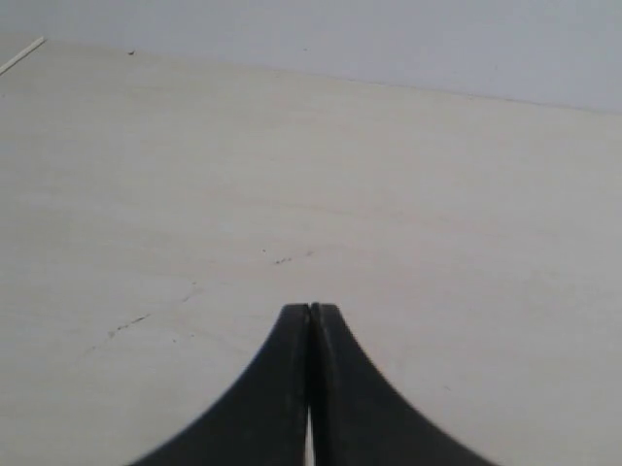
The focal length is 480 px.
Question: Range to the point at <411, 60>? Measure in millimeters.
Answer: The camera is 640 mm from the point at <411, 60>.

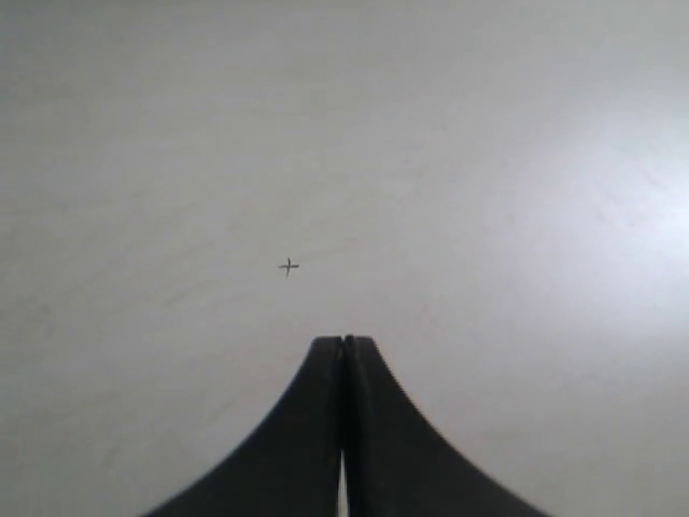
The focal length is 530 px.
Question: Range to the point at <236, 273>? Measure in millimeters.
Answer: The camera is 259 mm from the point at <236, 273>.

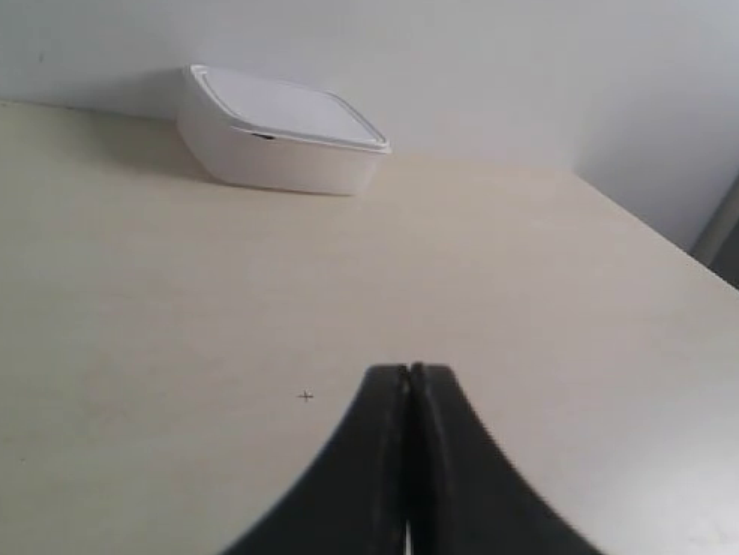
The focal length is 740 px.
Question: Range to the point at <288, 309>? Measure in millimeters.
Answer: The camera is 531 mm from the point at <288, 309>.

